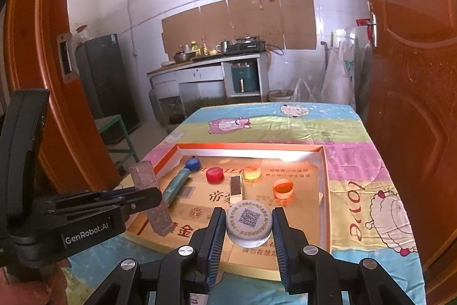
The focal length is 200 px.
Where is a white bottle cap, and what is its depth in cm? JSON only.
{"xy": [249, 227], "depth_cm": 11.3}
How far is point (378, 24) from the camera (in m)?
0.59
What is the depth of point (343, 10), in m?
1.38
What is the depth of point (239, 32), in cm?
177.3
